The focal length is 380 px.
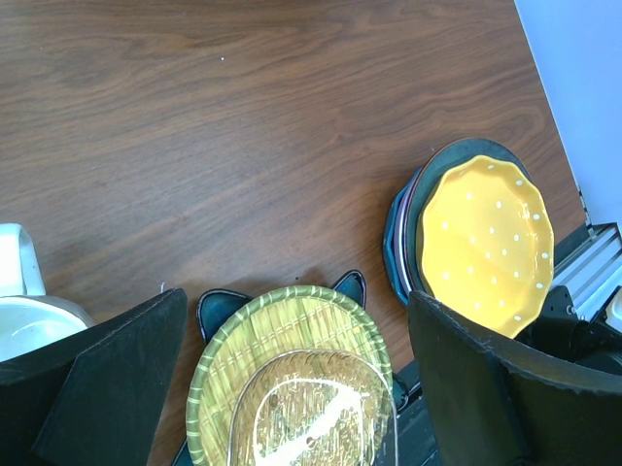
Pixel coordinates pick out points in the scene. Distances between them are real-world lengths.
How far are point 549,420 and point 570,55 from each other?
712 millimetres

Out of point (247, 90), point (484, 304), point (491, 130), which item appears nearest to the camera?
point (247, 90)

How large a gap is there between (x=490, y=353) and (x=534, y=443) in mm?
22

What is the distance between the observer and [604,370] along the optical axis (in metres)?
0.39

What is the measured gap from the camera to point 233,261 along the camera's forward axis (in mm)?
332

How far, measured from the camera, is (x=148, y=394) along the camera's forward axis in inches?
4.43

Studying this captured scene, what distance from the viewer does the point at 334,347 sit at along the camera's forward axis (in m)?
0.33

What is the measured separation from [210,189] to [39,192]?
0.12 metres

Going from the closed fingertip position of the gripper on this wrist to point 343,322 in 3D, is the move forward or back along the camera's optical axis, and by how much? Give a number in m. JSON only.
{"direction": "forward", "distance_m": 0.178}

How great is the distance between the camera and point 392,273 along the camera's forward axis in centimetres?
38.2

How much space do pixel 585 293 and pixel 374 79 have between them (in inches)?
18.28

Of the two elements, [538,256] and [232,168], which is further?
[538,256]

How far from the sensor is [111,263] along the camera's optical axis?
28.7 cm

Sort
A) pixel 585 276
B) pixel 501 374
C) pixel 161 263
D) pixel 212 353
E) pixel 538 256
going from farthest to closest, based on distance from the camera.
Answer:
pixel 585 276
pixel 538 256
pixel 161 263
pixel 212 353
pixel 501 374

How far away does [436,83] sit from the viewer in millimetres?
475

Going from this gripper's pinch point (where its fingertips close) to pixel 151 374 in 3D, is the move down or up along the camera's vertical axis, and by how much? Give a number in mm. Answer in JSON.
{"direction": "down", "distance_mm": 17}

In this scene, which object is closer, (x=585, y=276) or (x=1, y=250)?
(x=1, y=250)

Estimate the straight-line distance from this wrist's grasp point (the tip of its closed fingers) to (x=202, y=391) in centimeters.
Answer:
15.3

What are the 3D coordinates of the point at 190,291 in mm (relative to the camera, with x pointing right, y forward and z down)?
(-105, 312, 46)

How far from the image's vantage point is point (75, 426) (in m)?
0.08

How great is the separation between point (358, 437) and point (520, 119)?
48.9 centimetres

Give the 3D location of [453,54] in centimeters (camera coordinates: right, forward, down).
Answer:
(17.9, 49.5, -23.9)

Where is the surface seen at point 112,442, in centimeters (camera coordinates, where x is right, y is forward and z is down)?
(-5.0, 9.2, 5.1)

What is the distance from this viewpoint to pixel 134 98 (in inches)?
12.10

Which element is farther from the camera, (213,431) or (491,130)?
(491,130)

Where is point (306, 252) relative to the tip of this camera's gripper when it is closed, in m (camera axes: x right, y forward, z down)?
(-0.002, 0.218, -0.008)

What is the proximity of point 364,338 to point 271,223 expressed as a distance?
0.13m
